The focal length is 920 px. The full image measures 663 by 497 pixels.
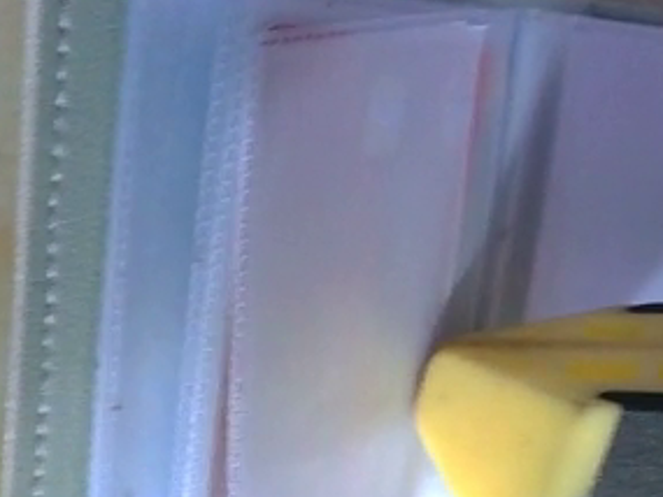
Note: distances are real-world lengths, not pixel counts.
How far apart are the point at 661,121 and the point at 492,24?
0.05m

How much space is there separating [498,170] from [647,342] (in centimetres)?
3.5

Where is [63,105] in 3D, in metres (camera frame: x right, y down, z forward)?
(-0.033, -0.017, 0.109)

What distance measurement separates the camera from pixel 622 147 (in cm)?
17.2

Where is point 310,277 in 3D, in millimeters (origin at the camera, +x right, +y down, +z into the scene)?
(-3, 4, 132)

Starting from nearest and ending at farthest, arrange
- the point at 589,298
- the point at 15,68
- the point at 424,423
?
1. the point at 15,68
2. the point at 424,423
3. the point at 589,298

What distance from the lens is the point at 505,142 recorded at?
5.95 inches

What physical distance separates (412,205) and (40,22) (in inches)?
2.46

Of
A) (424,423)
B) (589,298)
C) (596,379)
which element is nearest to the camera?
(596,379)

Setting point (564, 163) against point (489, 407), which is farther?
point (564, 163)

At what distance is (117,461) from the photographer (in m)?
0.12

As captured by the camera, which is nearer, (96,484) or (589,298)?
(96,484)

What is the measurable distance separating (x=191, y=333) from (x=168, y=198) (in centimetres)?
1.9

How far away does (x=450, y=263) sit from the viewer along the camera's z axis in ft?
0.49

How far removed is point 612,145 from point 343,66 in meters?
0.07

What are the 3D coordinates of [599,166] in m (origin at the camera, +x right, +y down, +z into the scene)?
(0.048, -0.015, 0.169)

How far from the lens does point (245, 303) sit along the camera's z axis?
4.94 inches

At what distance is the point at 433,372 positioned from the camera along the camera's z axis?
0.496 feet

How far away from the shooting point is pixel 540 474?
0.13m

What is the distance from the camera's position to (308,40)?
12.2 centimetres

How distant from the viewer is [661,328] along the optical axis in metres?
0.15

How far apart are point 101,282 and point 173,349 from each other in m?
0.01

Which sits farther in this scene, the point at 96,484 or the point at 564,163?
the point at 564,163
